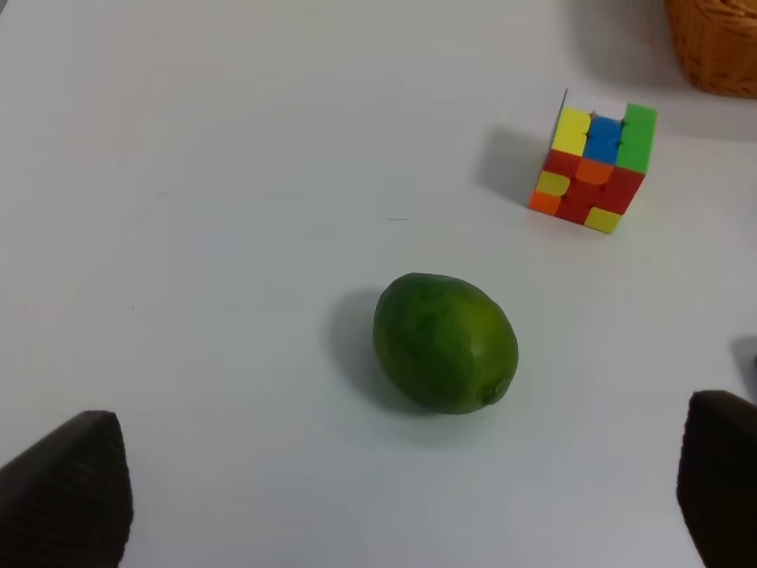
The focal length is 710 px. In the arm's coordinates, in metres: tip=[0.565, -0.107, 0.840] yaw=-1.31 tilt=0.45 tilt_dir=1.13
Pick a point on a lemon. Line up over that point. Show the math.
Lemon: pixel (446, 342)
Spot straight below the gripper: (523, 339)
Offset right in the image ≈ -0.027 m
Offset up in the image ≈ -0.003 m
Image right, in the arm's axes = (cos(yaw), sin(yaw)) = (cos(-1.31), sin(-1.31)) = (0.258, -0.966)
Image up, in the arm's axes = (-sin(yaw), cos(yaw)) = (0.966, 0.258)
Move = offset right × image right + offset up × image up = -0.027 × (0.258, -0.966) + (-0.003) × (0.966, 0.258) = (-0.010, 0.025) m
New position = tip + move = (0.565, -0.107) + (-0.010, 0.025) = (0.555, -0.082) m
Distance to move = √((-0.010)² + 0.025²) = 0.027 m
Lined up before moving (within 0.02 m)? 0.027 ≥ 0.02, so no
